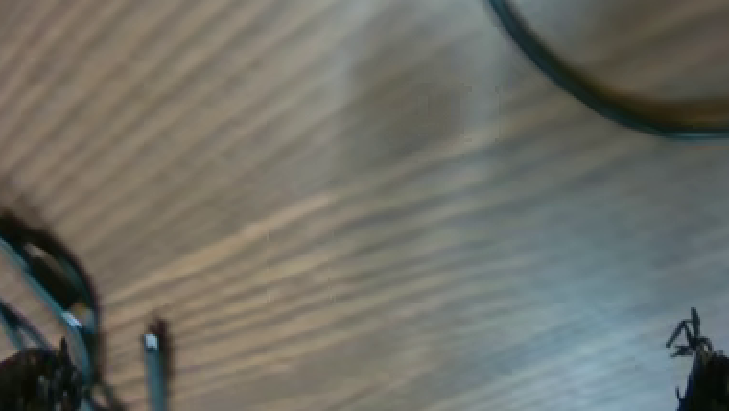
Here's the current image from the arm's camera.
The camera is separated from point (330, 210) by twenty centimetres.
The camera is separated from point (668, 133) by sixteen centimetres.
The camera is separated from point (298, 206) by twenty-one centimetres.
